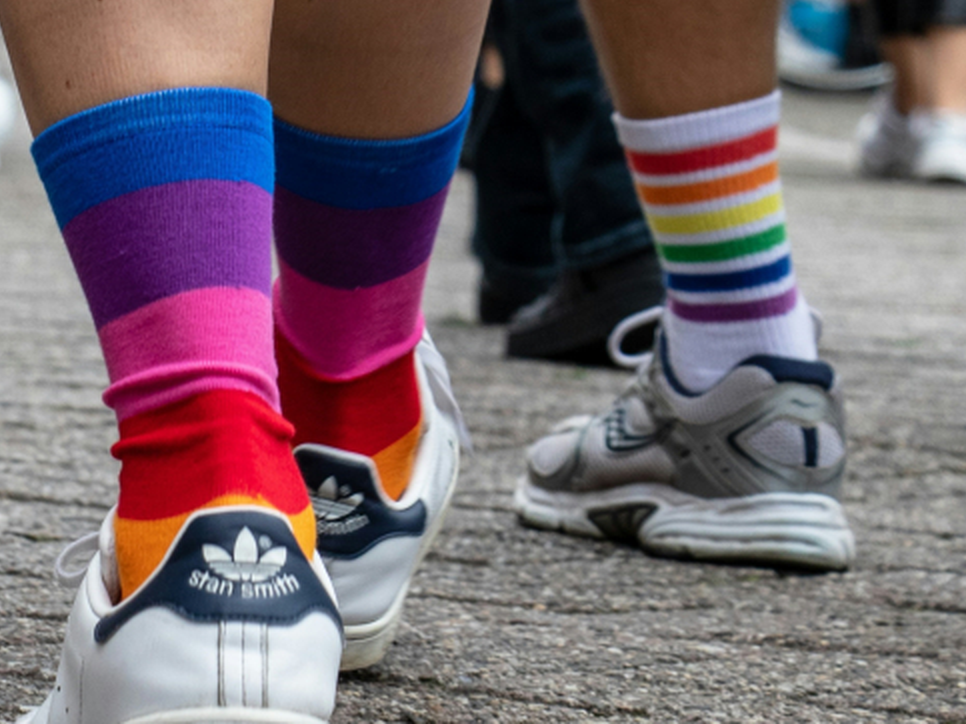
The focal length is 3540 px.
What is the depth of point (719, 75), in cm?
153.2
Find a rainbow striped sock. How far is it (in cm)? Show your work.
Position in the image: (179, 307)
Edges: (145, 583), (151, 95)
Span in the image = sqrt((151 - 145)^2 + (583 - 95)^2) = 488 px
Physical span ≈ 15.7 cm
Depth = focal length * physical span / span in the image = 3540 * 15.7 / 488 = 113.9 cm
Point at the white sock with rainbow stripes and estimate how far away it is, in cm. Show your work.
Position in the image: (719, 237)
Edges: (697, 115), (743, 361)
Span in the image = sqrt((743 - 697)^2 + (361 - 115)^2) = 250 px
Physical span ≈ 11.1 cm
Depth = focal length * physical span / span in the image = 3540 * 11.1 / 250 = 157.2 cm
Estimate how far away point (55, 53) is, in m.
1.15
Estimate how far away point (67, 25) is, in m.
1.15
